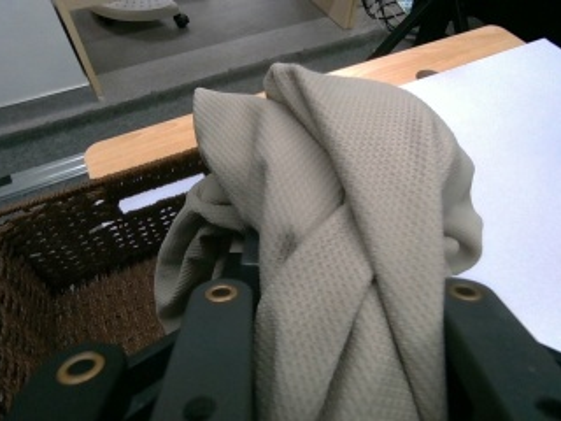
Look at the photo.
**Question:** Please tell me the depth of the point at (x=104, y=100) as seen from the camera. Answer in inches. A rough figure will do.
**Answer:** 56 inches

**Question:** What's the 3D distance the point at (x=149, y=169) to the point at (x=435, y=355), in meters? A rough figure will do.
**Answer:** 0.29 meters

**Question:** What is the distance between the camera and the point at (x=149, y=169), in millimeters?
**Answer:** 319 millimeters

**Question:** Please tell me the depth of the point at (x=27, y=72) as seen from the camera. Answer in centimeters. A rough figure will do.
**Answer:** 126 centimeters

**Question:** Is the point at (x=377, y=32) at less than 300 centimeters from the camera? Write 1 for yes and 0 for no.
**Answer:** 1

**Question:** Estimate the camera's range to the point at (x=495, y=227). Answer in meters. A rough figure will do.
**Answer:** 0.44 meters

